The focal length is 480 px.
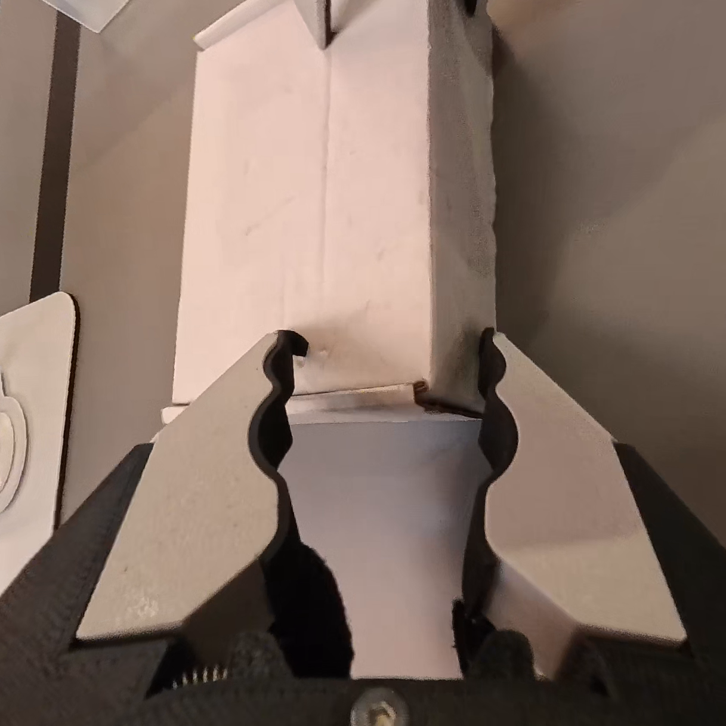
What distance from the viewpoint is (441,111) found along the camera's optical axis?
0.142 meters

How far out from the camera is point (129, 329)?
0.985 ft

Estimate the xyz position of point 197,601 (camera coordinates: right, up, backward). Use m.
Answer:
(-0.022, -0.032, -0.064)

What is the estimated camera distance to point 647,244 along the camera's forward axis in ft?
0.466

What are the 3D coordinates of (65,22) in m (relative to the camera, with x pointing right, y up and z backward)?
(-0.257, 0.295, -0.447)

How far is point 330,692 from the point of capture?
0.164 ft

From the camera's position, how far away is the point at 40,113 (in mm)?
444

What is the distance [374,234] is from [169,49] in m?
0.285

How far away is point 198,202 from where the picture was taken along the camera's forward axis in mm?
191

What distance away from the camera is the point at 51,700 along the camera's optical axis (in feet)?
0.179

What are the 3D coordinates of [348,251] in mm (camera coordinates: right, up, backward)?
(-3, 33, -144)

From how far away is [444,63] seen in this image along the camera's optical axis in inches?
5.82

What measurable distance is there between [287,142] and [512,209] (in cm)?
8.0

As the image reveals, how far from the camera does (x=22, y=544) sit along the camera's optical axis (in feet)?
1.055
